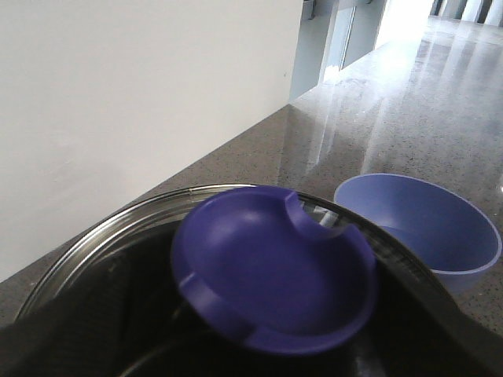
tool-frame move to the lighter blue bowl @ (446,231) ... 20.6 cm to the right, 12.7 cm down and 25.9 cm forward
